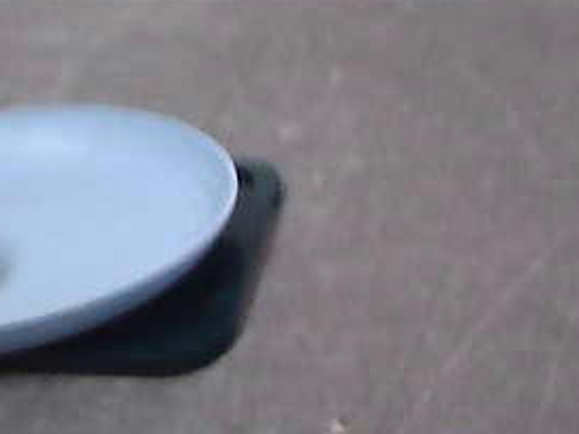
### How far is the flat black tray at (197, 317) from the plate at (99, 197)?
~0.105 meters.

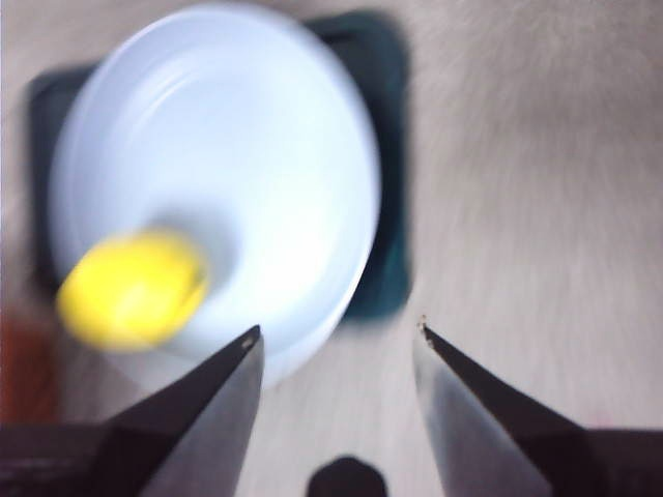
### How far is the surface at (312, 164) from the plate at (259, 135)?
~0.036 meters.

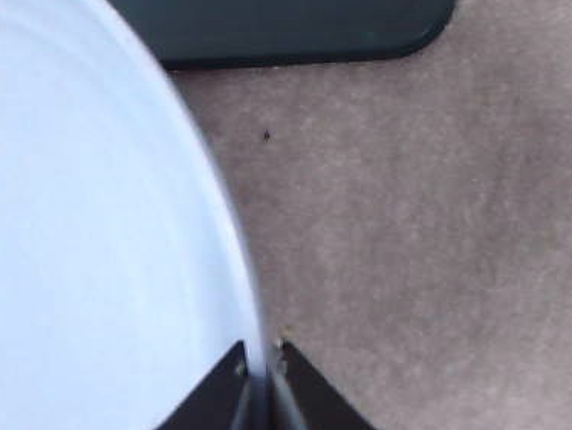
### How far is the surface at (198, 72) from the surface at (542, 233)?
~0.168 meters.

